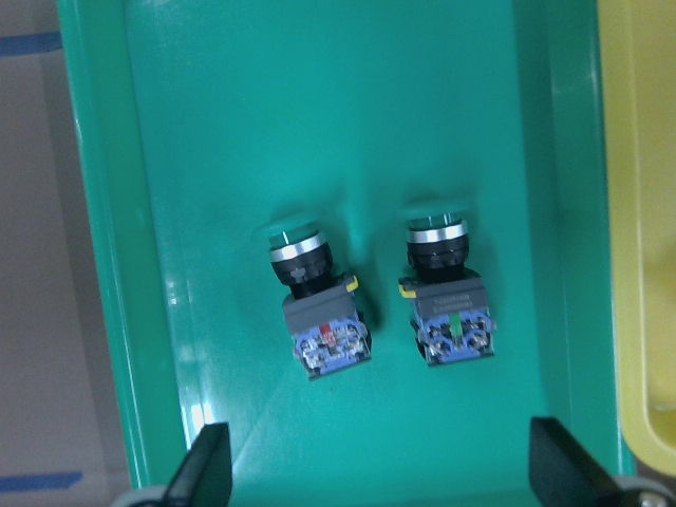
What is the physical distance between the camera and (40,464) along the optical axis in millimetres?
293

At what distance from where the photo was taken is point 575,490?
116mm

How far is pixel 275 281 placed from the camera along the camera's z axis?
27.5cm

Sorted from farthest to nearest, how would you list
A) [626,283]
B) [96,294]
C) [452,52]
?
[96,294] → [452,52] → [626,283]

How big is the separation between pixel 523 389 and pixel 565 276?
7.0cm

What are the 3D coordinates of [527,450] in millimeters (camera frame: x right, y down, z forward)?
(109, 115, 285)

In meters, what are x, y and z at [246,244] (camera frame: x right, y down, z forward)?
(-0.052, -0.005, 0.272)

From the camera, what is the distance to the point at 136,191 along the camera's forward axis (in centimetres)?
26.4

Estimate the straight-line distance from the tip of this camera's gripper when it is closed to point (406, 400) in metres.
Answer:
0.128

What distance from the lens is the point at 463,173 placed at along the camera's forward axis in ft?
0.873

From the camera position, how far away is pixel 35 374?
0.939 feet

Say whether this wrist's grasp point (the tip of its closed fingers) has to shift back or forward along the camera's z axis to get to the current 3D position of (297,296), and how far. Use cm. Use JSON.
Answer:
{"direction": "forward", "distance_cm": 8.8}

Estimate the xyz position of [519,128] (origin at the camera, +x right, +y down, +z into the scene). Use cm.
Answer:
(9.6, -6.7, 26.3)

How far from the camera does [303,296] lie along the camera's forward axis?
0.247 m

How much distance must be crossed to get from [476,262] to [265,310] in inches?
4.75

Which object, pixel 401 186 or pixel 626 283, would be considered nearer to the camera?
pixel 626 283

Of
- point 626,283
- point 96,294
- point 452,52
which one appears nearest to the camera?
point 626,283

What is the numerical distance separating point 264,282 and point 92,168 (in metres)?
0.105

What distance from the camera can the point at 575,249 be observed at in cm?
25.1

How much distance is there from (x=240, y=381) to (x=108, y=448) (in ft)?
0.299

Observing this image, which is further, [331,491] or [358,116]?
[331,491]

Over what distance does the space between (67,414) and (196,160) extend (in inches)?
6.67

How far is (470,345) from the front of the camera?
0.238 m

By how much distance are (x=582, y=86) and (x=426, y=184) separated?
0.287 feet

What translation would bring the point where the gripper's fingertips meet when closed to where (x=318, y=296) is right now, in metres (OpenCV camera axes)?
(-0.023, -0.036, 0.085)

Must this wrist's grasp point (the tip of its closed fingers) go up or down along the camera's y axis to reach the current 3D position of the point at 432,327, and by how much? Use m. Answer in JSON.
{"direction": "up", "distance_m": 0.022}

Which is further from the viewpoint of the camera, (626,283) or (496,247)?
(496,247)
